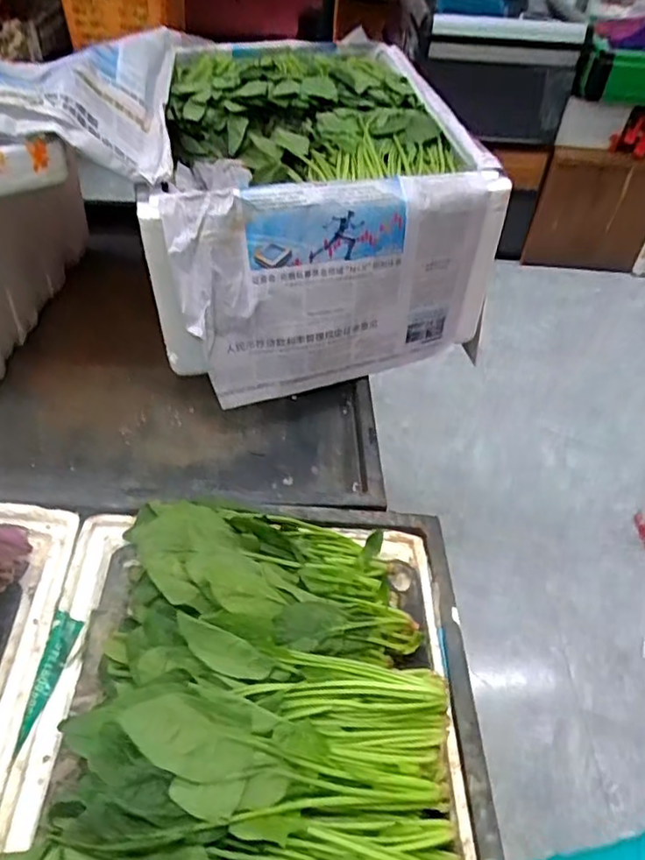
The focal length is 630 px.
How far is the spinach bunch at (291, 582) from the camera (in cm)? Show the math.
Endpoints: (139, 565), (408, 616)
Physical size ≈ 26.5 cm
Size in pixels = √((408 − 139)² + (616 − 565)²) = 274 px
Depth = focal length × physical size ÷ size in pixels = 630 × 26.5 ÷ 274 = 60.9 cm
